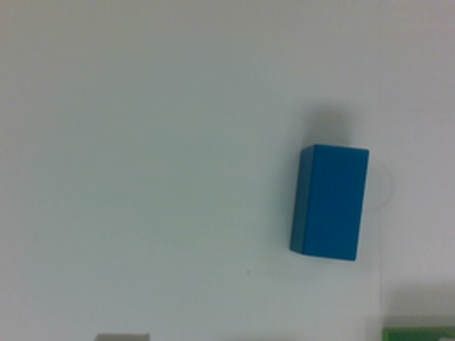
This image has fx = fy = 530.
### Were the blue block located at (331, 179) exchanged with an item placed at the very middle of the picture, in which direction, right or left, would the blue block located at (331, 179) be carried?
left

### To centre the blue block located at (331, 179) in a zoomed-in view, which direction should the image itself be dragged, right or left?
left

